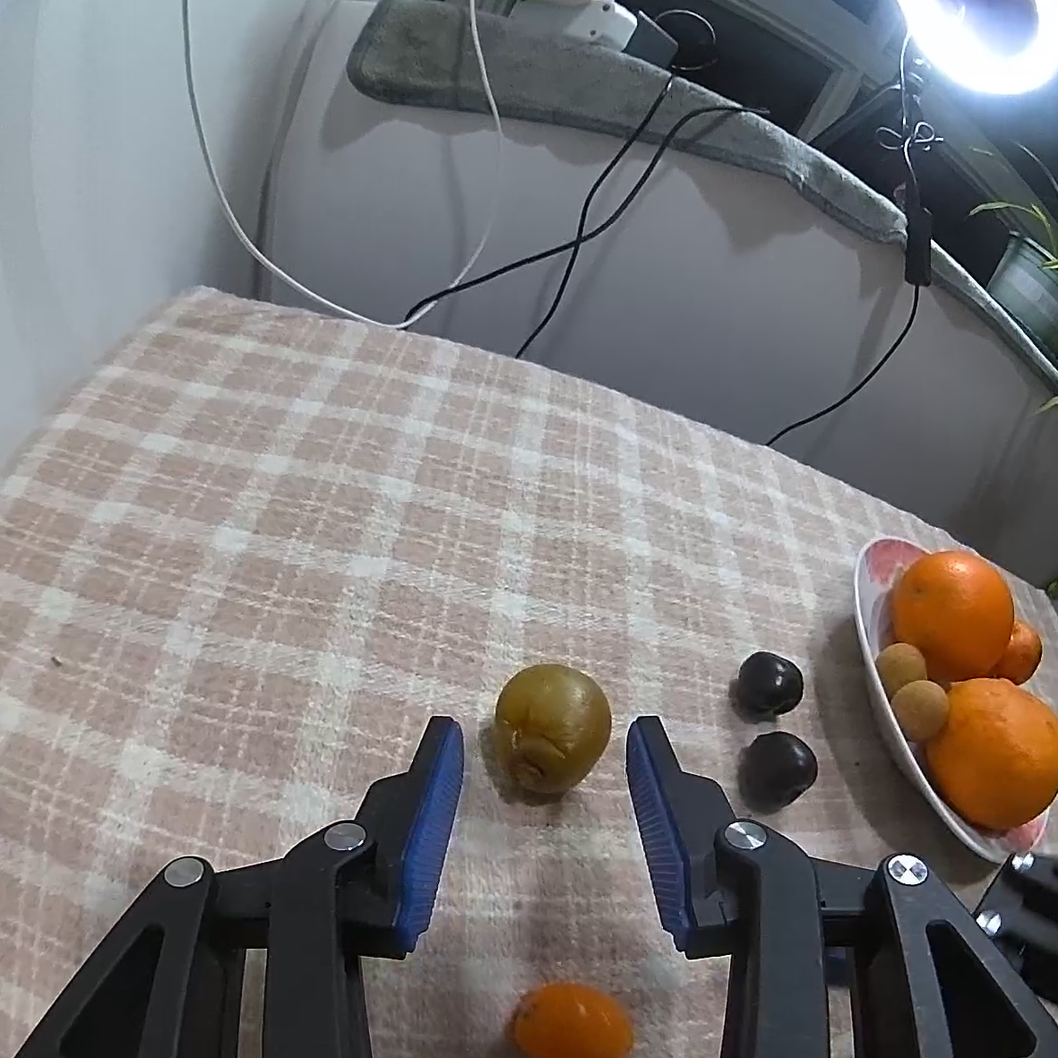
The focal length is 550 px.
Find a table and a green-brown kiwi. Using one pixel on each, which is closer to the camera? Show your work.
Table: at (243, 531), depth ≈ 16.1 cm
Green-brown kiwi: at (551, 738), depth ≈ 13.4 cm
Comparison: 13.4 < 16.1
Closer: green-brown kiwi
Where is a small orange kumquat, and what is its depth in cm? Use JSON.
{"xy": [572, 1027], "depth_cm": 9.5}
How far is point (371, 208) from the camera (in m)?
0.321
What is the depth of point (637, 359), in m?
0.435
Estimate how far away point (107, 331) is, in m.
0.185
